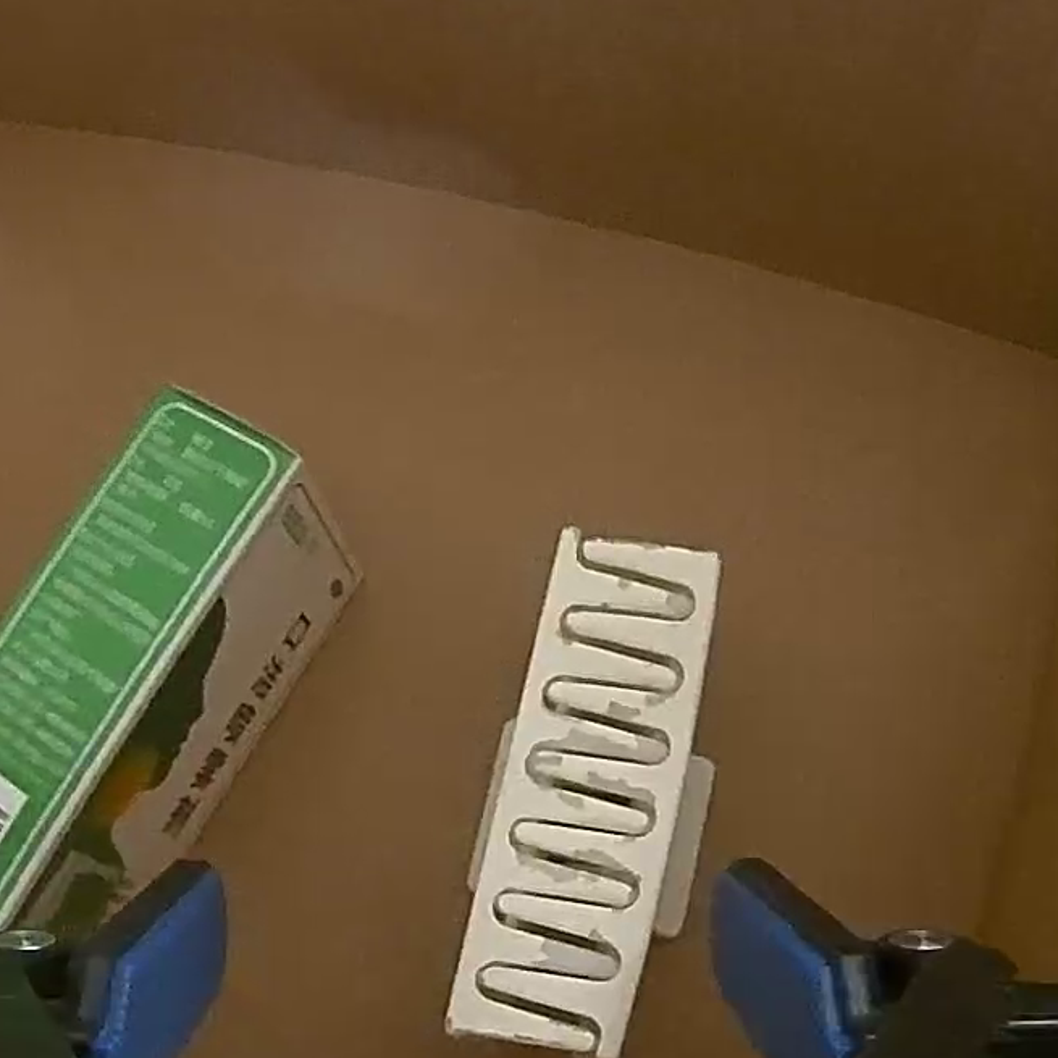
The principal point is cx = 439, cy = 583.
(1) Compute the position of the white slotted cardboard package relative to the camera in millimetres. Axis convention: x right, y down, z forward.
Solution: (23, 30, 188)
